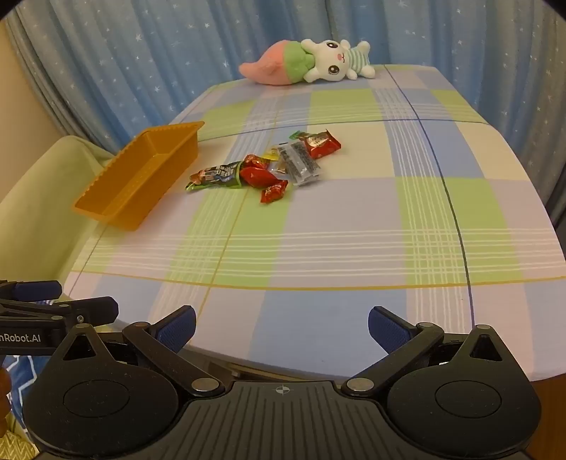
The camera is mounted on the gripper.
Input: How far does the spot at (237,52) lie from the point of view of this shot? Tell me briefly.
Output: From the viewpoint of this photo, the spot at (237,52) is 76cm away.
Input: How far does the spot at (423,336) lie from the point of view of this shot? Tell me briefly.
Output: From the viewpoint of this photo, the spot at (423,336) is 8cm away.
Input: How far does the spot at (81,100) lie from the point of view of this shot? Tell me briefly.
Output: From the viewpoint of this photo, the spot at (81,100) is 91cm away.
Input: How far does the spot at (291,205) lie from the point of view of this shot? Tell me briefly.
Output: From the viewpoint of this photo, the spot at (291,205) is 36cm away.
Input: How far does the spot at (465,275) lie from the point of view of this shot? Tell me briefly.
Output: From the viewpoint of this photo, the spot at (465,275) is 23cm away.
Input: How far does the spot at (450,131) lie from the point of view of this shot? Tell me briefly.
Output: From the viewpoint of this photo, the spot at (450,131) is 38cm away.
